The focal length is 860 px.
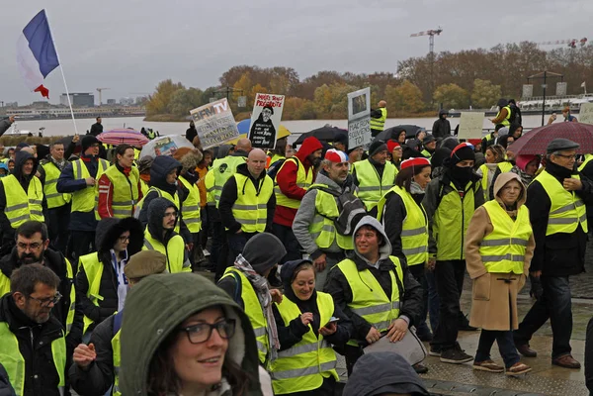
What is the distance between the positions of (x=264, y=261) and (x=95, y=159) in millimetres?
6566

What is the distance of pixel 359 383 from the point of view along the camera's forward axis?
10.7ft

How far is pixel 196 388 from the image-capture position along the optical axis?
2441mm

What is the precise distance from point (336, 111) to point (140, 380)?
3972cm

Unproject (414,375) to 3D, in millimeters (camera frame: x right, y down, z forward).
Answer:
(446, 670, 3238)

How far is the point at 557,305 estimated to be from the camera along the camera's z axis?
25.0ft

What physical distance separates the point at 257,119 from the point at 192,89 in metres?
37.1

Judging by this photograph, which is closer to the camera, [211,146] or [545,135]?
[545,135]

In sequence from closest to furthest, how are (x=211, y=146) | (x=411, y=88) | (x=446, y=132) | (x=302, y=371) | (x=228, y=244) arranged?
(x=302, y=371), (x=228, y=244), (x=211, y=146), (x=446, y=132), (x=411, y=88)

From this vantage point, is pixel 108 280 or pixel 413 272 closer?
pixel 108 280

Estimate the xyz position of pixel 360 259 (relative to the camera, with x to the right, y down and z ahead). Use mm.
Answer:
(470, 455, 6316)

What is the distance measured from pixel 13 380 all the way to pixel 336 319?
210cm

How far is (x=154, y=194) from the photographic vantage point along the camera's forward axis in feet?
29.6

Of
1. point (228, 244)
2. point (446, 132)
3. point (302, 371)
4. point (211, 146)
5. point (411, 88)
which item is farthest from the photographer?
point (411, 88)

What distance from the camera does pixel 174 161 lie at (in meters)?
9.36

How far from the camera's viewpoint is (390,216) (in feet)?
25.8

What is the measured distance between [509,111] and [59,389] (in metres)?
14.3

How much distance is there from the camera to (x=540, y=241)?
7746 mm

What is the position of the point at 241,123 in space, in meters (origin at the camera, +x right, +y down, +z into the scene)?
(-1.14, -1.55, 17.81)

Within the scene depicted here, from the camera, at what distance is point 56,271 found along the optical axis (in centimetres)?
646

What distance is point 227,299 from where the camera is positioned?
2393 mm

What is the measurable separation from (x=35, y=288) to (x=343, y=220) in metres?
3.58
